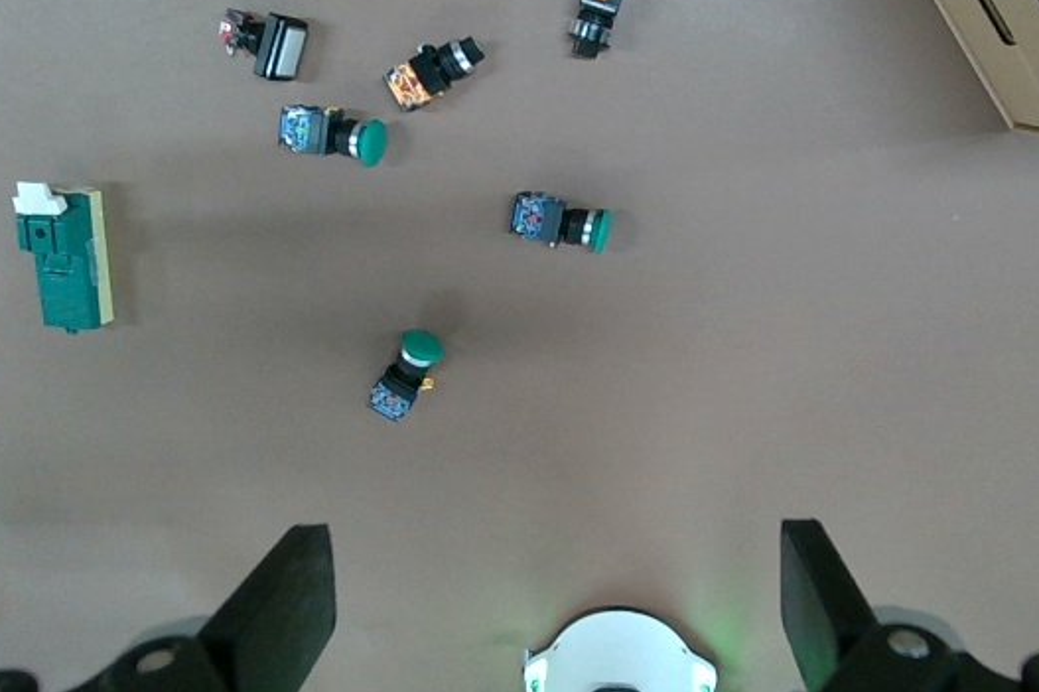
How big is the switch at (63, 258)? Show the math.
Physical span ≈ 12.8 cm
Edges: (56, 188), (72, 333)
Span in pixels = √((72 - 56)² + (333 - 188)²) = 146 px
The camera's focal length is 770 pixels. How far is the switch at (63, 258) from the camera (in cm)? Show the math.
Depth = focal length × physical span / span in pixels = 770 × 12.8 / 146 = 67.5 cm
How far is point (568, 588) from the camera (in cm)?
73.7
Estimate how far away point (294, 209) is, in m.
0.656
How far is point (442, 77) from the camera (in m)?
0.598
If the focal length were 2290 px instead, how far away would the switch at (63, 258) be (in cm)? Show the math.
Depth = focal length × physical span / span in pixels = 2290 × 12.8 / 146 = 200.8 cm
